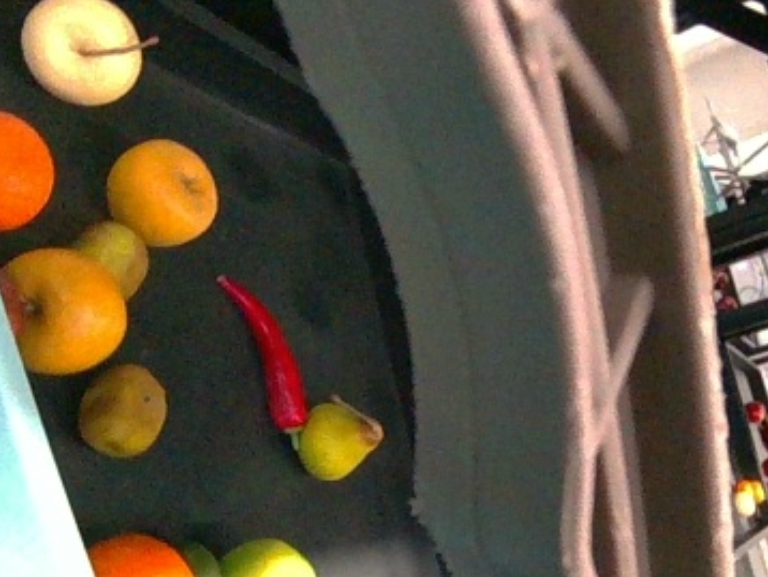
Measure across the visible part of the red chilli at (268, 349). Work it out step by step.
Physical size: about 13.4 cm
Edge pixels: (244, 286), (298, 427)
Size in pixels = sqrt((298 - 244)^2 + (427 - 286)^2) = 151 px
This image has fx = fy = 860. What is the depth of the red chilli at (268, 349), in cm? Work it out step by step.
Distance from the camera = focal length * physical size / size in pixels = 860 * 13.4 / 151 = 76.3 cm
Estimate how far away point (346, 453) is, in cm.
78.3
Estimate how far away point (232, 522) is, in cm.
68.8
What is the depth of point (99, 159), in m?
0.658
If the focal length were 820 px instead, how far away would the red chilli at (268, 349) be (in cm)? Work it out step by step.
Distance from the camera = focal length * physical size / size in pixels = 820 * 13.4 / 151 = 72.8 cm
